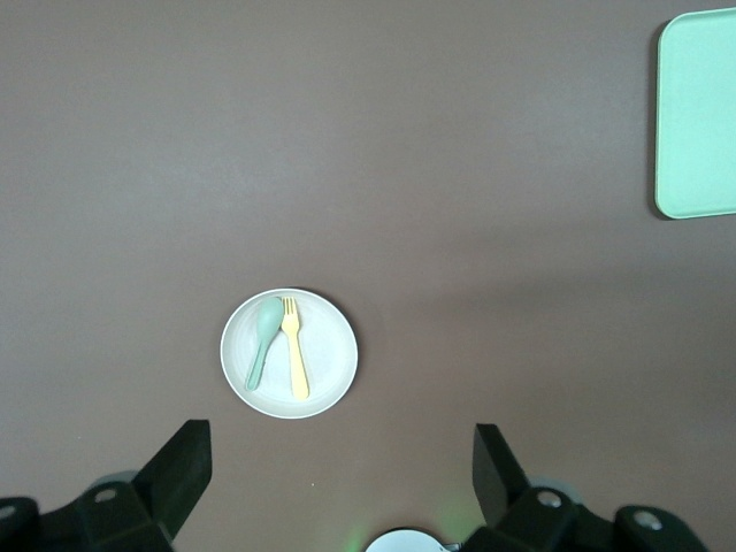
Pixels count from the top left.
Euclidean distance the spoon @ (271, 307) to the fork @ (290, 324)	3.6 centimetres
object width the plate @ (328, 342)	19.9 centimetres
